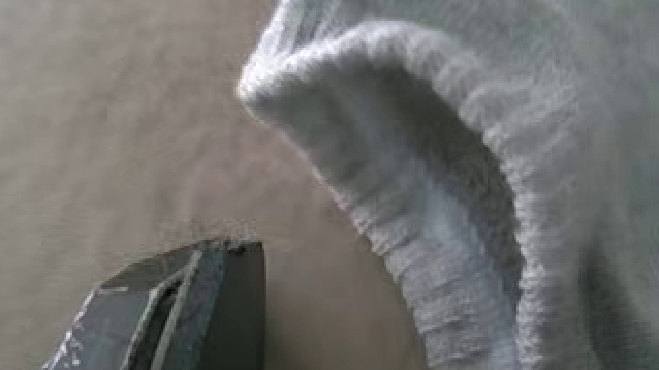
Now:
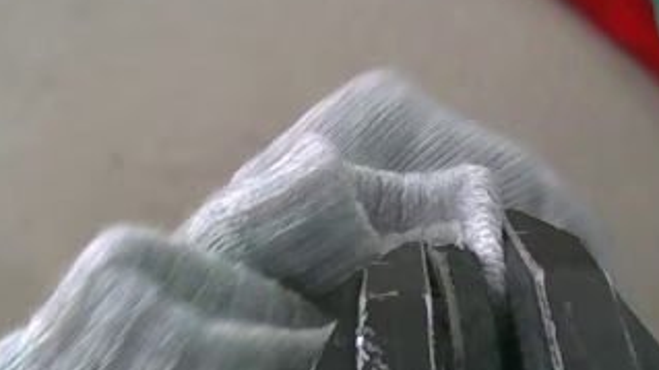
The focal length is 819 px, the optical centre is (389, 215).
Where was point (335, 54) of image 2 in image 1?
out of view
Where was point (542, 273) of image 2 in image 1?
on the gripper
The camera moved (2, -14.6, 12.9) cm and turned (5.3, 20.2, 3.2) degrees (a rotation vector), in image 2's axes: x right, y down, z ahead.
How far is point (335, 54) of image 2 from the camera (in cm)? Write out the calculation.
Same point in image 1: out of view, so can't triangulate
Depth ≈ 17.0 cm
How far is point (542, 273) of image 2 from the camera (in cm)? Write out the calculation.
Same point in image 1: it moves with the camera, so can't triangulate
Depth ≈ 7.8 cm
